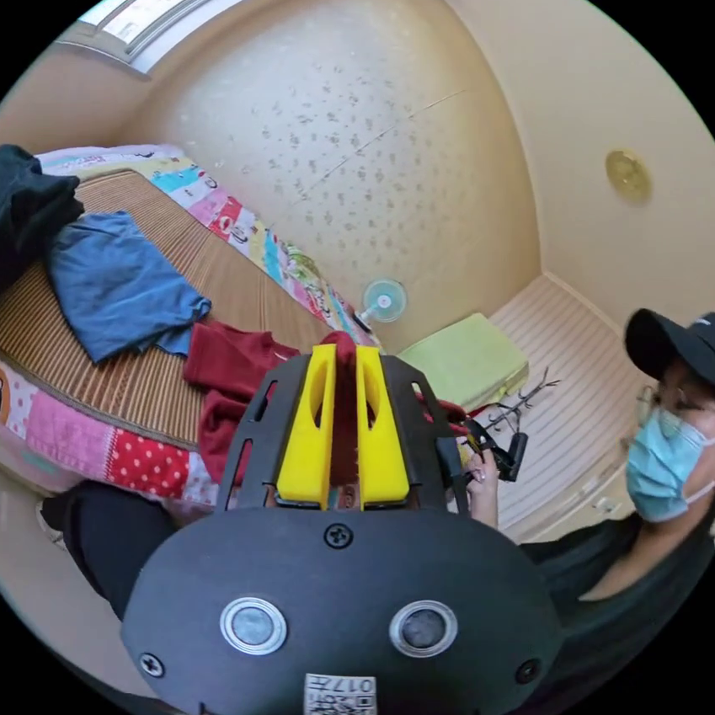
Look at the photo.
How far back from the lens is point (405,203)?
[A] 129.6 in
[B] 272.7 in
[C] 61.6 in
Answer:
C
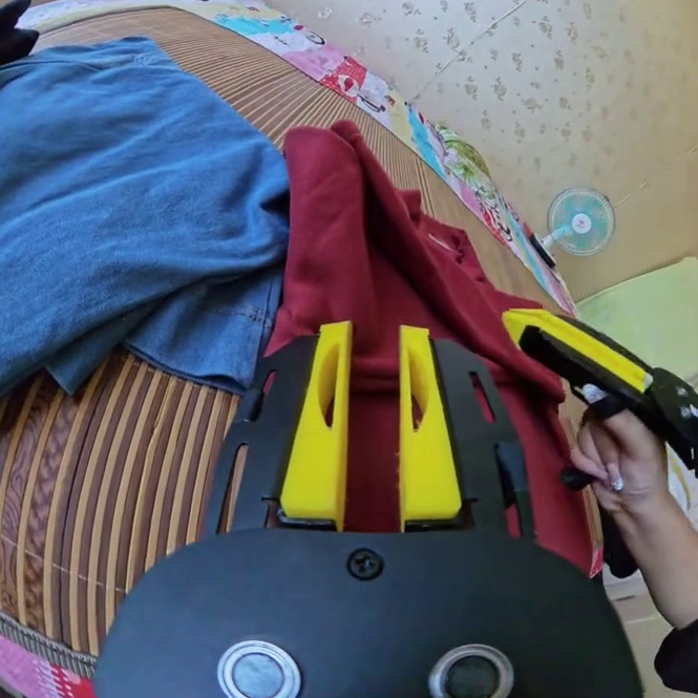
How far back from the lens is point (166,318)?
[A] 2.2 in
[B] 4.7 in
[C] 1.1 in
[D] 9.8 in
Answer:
B
